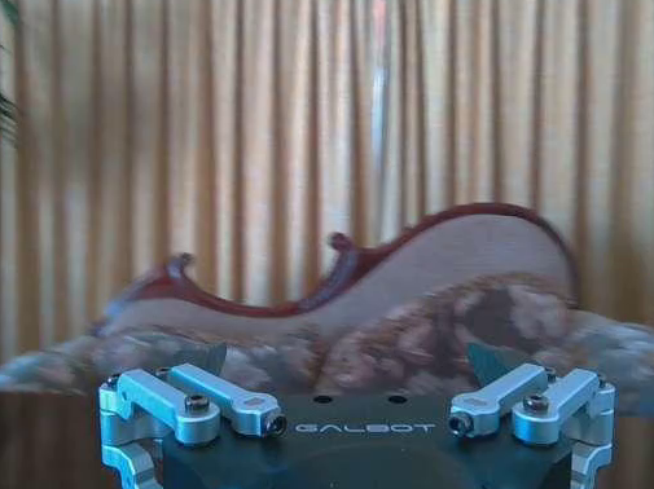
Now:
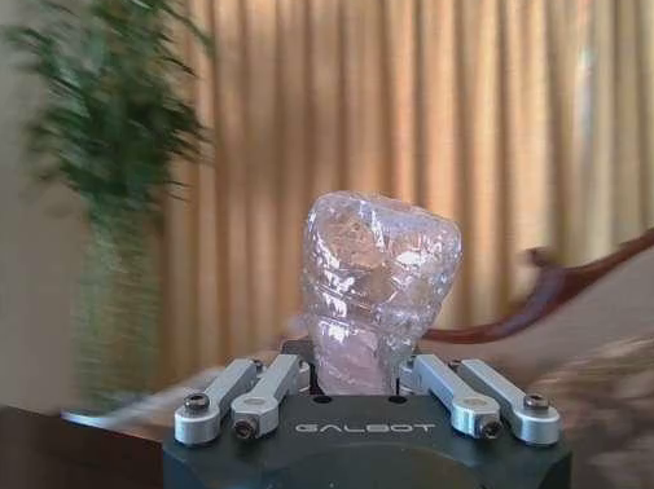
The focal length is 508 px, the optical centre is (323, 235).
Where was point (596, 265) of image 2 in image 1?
[384, 247]
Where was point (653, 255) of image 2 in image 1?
[424, 238]
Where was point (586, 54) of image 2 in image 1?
[380, 73]
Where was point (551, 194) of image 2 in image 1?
[351, 189]
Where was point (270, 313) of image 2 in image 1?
[81, 303]
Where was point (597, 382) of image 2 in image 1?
[382, 338]
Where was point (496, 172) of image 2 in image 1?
[307, 168]
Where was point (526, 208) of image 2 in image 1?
[331, 201]
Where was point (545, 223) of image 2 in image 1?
[345, 212]
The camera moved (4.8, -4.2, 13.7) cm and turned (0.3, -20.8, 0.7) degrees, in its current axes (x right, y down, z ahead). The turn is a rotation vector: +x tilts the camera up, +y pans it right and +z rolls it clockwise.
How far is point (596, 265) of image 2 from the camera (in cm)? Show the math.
Same point in image 1: (384, 247)
Lens distortion: small
Without the rotation = (384, 247) rotated by (-0.3, 20.8, -0.7) degrees = (589, 249)
Shift in y = 249 - 265 = -16 px
Pixels from centre = 249 - 235 = 14 px
Depth = (focal length * move down - pixels from centre * move ahead) / shift = (508 * (-4.2) - 14 * 13.7) / (-16) = (-2133.6 - 191.8) / (-16) = -2325.4 / (-16) = 145.3 cm
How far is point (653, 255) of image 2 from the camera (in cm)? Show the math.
Same point in image 1: (424, 238)
Lens distortion: small
Without the rotation = (424, 238) rotated by (-0.3, 20.8, -0.7) degrees = (641, 239)
Shift in y = 239 - 255 = -16 px
Pixels from centre = 239 - 235 = 4 px
Depth = (focal length * move down - pixels from centre * move ahead) / shift = (508 * (-4.2) - 4 * 13.7) / (-16) = (-2133.6 - 54.8) / (-16) = -2188.4 / (-16) = 136.8 cm
